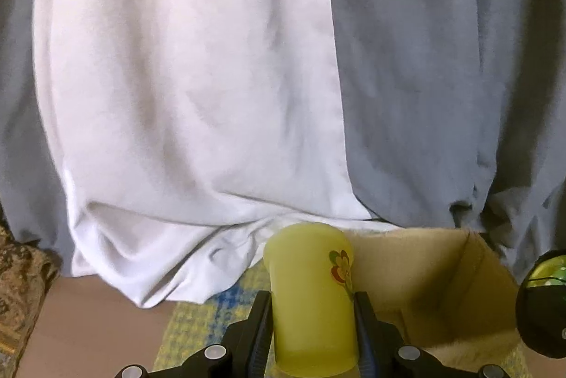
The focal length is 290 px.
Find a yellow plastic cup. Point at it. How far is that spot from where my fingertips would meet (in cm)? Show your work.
Where the fingertips would meet: pixel (311, 301), depth ≈ 13.1 cm
Yellow plastic cup: pixel (308, 260), depth ≈ 10.9 cm
Forward = object depth − fingertip depth = 10.9 − 13.1 = -2.2 cm
Right of the fingertips ≈ -0.1 cm
Down from the fingertips ≈ -2.2 cm
Distance = √(forward² + right² + down²) = √((-2.2)² + (-0.1)² + (-2.2)²) = 3.1 cm
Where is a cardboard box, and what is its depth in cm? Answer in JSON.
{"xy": [436, 283], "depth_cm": 35.0}
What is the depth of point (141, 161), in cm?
26.7
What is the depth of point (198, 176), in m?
0.362
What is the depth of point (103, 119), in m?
0.223
